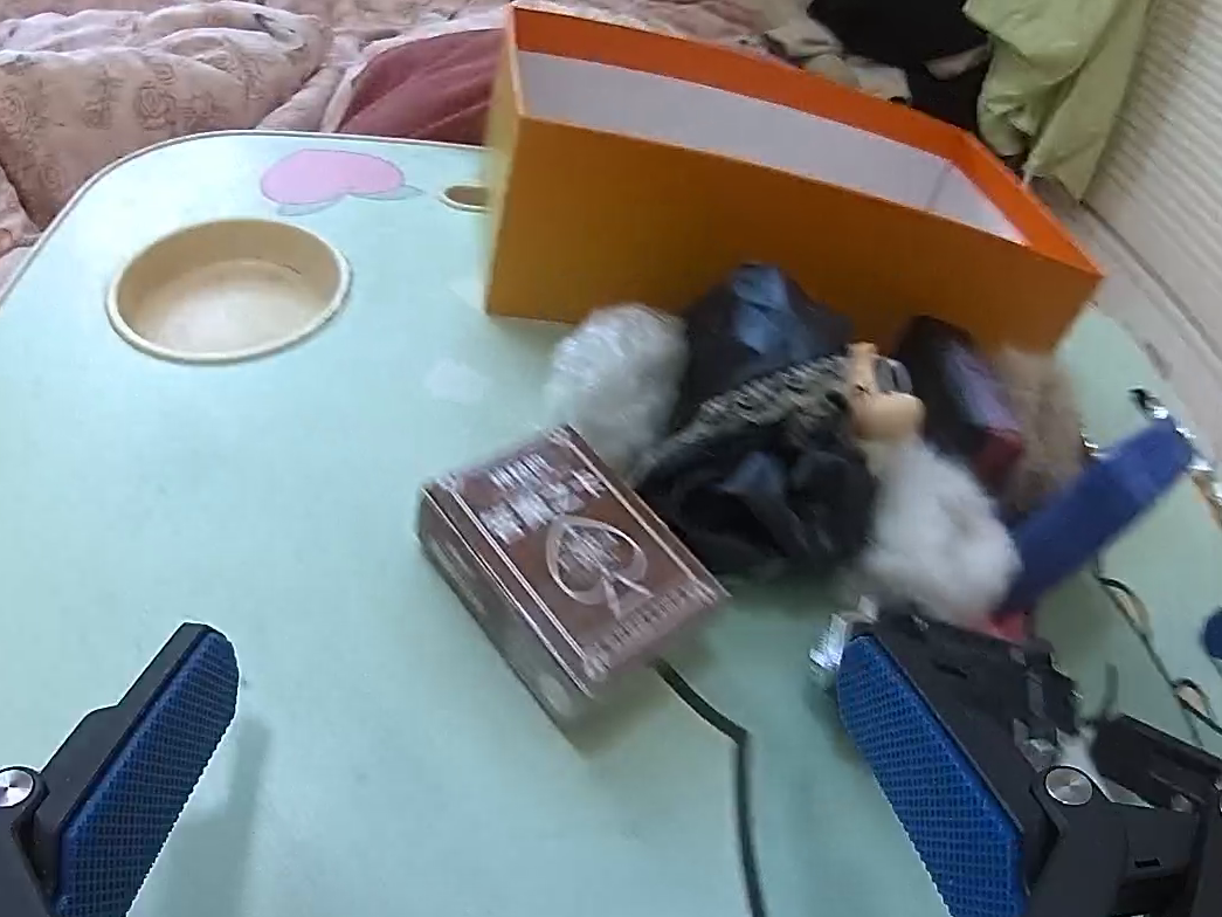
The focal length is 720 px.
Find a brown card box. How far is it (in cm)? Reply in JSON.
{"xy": [567, 567], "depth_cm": 13.8}
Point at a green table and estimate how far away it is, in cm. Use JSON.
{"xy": [187, 521], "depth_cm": 15.0}
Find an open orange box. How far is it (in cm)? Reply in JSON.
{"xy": [772, 216], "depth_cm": 19.5}
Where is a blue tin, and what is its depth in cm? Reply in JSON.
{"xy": [1099, 509], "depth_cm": 13.5}
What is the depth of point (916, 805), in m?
0.078
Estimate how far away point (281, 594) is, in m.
0.142
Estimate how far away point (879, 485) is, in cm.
15.9
